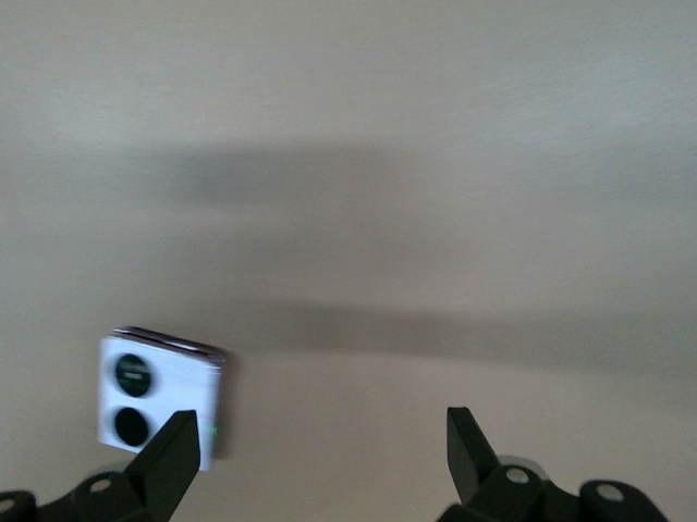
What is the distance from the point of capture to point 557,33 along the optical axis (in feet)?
0.627

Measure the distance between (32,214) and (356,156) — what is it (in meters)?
0.207

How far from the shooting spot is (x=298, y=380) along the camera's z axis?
26.3 centimetres

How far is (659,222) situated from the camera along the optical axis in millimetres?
206

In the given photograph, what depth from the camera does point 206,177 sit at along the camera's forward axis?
0.236 metres

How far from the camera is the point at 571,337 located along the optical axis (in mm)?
229

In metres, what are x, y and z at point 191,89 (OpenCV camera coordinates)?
(-0.086, -0.093, 0.224)

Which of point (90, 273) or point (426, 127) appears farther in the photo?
point (90, 273)

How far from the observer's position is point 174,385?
263 millimetres

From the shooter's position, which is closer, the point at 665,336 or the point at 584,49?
the point at 584,49

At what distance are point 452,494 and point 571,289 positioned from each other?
150mm

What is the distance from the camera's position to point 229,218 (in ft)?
0.788

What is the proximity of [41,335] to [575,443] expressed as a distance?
349 millimetres

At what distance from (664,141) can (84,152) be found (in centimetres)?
30.6

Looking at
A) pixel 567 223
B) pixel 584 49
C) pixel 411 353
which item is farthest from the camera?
pixel 411 353

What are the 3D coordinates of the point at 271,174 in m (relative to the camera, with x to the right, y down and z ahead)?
(-0.043, -0.048, 0.230)

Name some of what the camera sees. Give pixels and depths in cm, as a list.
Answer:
- phone [161, 397]: 26.8 cm

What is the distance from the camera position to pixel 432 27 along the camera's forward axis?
0.198 m
